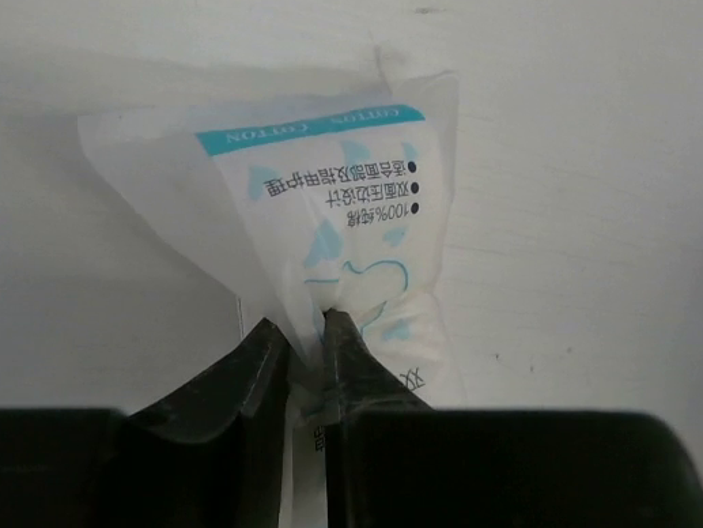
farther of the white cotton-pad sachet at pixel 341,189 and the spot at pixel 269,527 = the white cotton-pad sachet at pixel 341,189
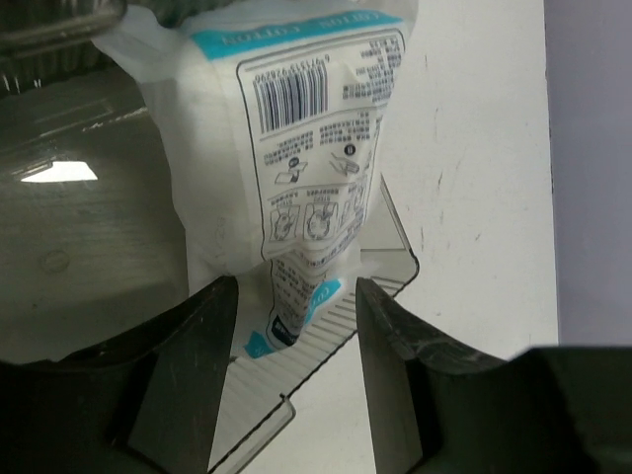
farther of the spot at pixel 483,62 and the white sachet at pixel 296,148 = the spot at pixel 483,62
